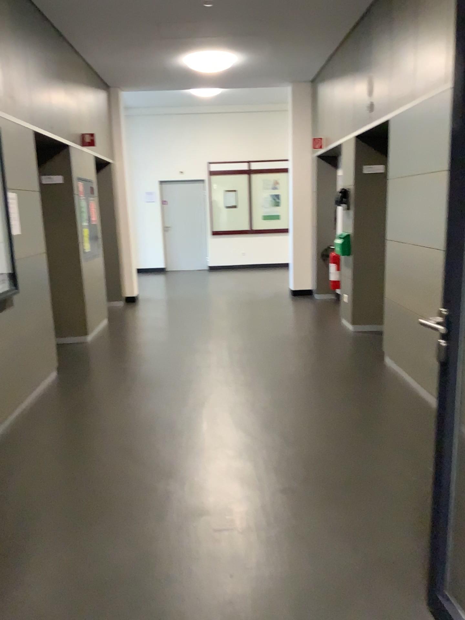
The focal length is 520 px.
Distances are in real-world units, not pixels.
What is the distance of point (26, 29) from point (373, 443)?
3896 millimetres

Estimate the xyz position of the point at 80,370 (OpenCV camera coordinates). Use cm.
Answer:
(-137, 56, 461)

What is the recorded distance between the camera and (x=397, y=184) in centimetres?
416

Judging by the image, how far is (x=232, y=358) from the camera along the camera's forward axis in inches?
192

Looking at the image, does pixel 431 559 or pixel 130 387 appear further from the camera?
pixel 130 387

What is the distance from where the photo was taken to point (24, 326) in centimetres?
391

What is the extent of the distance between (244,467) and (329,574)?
0.91 meters

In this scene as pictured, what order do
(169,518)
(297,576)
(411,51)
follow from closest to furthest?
(297,576) → (169,518) → (411,51)

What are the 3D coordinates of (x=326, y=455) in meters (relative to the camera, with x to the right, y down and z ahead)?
(0.54, 0.84, 2.96)

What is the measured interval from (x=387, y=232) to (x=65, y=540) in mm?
3409

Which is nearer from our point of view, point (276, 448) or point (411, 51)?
point (276, 448)

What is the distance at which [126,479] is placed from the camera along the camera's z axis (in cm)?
275

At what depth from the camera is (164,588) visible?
1.96 metres

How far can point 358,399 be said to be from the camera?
12.4 feet

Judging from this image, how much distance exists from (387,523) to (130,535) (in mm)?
1151

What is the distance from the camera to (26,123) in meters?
4.16

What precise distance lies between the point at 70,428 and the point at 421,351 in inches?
100

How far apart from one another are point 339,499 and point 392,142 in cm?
287

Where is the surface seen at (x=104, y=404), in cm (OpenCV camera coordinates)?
(-96, 71, 382)

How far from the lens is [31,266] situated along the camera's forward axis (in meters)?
4.04

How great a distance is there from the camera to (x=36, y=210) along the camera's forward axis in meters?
4.08

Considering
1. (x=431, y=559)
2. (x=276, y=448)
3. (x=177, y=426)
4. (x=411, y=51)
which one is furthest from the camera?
(x=411, y=51)
